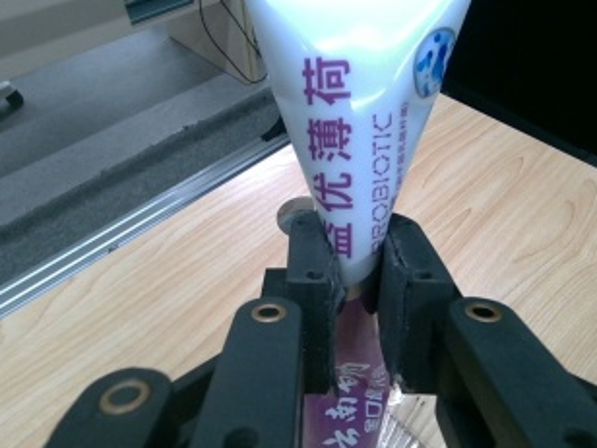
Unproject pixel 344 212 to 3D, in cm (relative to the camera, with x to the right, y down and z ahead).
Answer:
(0.9, -0.2, 8.3)

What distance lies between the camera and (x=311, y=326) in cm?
7.9

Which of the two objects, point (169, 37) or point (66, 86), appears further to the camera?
point (169, 37)

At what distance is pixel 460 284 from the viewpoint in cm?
32.3

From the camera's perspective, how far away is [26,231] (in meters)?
1.175

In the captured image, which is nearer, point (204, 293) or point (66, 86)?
point (204, 293)

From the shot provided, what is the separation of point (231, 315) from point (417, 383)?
0.245 meters

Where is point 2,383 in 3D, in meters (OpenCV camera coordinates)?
(-0.200, 0.108, 0.288)

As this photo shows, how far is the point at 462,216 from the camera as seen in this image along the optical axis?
0.368 m

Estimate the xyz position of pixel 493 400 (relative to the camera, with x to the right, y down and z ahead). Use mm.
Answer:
(26, 23, 55)

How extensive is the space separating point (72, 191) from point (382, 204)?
1378 millimetres

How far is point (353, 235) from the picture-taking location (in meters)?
0.086

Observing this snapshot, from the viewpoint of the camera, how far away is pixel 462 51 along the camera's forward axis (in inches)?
49.17

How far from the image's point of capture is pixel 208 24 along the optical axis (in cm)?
153.3

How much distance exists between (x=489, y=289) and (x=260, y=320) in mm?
295

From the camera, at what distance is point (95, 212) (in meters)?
1.216

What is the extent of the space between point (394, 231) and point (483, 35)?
1.303 meters

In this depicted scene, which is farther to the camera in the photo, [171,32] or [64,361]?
[171,32]

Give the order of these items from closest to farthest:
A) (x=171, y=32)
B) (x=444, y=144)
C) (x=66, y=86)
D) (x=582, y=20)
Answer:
(x=444, y=144) → (x=582, y=20) → (x=66, y=86) → (x=171, y=32)

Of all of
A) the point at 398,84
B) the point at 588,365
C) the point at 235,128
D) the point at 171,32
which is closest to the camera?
the point at 398,84

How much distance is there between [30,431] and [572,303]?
0.384m

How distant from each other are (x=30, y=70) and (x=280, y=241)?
1.100m

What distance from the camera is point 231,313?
316 mm
